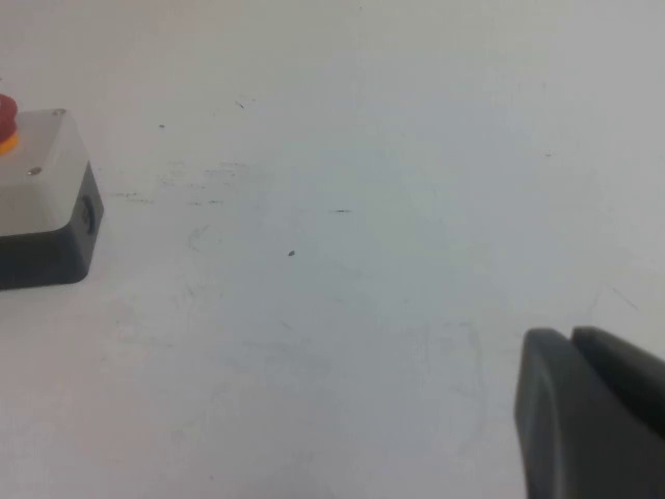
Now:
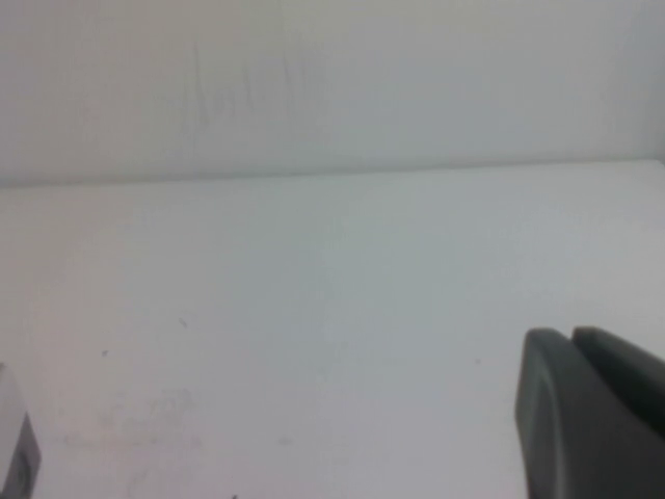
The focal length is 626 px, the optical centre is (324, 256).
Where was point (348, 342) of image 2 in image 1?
[404, 134]
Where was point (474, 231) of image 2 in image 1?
[549, 33]
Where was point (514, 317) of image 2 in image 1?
[585, 119]
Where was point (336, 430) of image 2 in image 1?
[388, 212]
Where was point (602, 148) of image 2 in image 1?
out of view
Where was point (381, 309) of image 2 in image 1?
[442, 105]
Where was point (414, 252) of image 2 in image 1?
[481, 50]
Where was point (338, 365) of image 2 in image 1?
[393, 154]
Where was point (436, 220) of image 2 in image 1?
[509, 20]
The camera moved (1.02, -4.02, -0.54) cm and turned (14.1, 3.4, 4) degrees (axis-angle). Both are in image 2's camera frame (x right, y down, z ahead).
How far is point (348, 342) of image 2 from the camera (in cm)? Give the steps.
Same point in image 1: (404, 134)
Lens distortion: small
Without the rotation = (404, 134) rotated by (-14.1, -3.4, -4) degrees = (362, 286)
Disparity in y = 286 - 342 = -56 px
Pixels from centre = 286 - 256 = 30 px
Depth = (focal length * move down - pixels from centre * move ahead) / disparity = (626 * (-4.02) - 30 * (-0.54)) / (-56) = (-2516.52 - (-16.2)) / (-56) = -2500.32 / (-56) = 44.6 cm
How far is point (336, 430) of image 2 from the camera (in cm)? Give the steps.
Same point in image 1: (388, 212)
Lens distortion: small
Without the rotation = (388, 212) rotated by (-14.1, -3.4, -4) degrees = (353, 364)
Disparity in y = 364 - 430 = -66 px
Pixels from centre = 364 - 256 = 108 px
Depth = (focal length * move down - pixels from centre * move ahead) / disparity = (626 * (-4.02) - 108 * (-0.54)) / (-66) = (-2516.52 - (-58.32)) / (-66) = -2458.2 / (-66) = 37.2 cm
